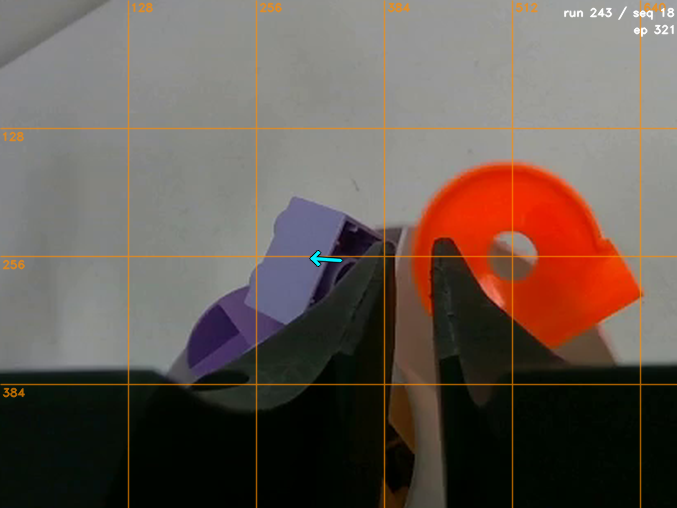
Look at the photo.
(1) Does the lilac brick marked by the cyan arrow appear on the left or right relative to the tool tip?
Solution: left
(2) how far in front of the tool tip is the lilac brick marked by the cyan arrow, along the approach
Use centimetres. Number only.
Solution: 0.9
